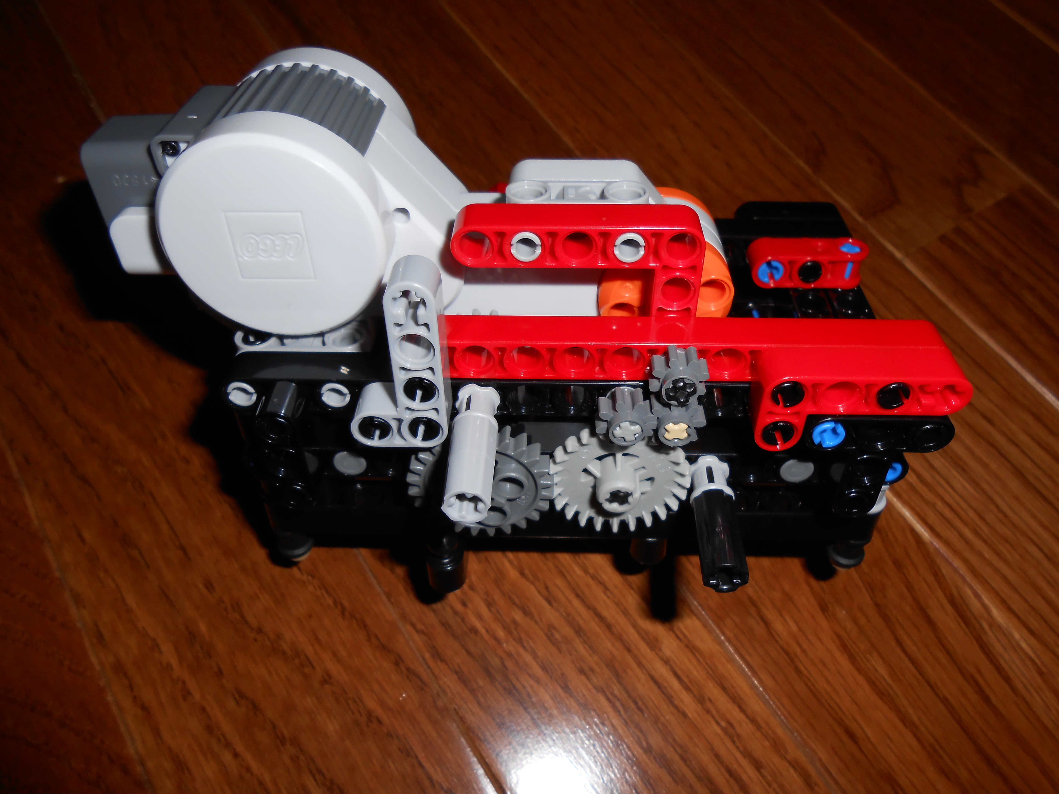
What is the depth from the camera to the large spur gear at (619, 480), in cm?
14.0
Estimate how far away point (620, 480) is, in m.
0.136
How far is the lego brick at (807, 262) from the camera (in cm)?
16.5
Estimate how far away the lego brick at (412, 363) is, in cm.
12.3
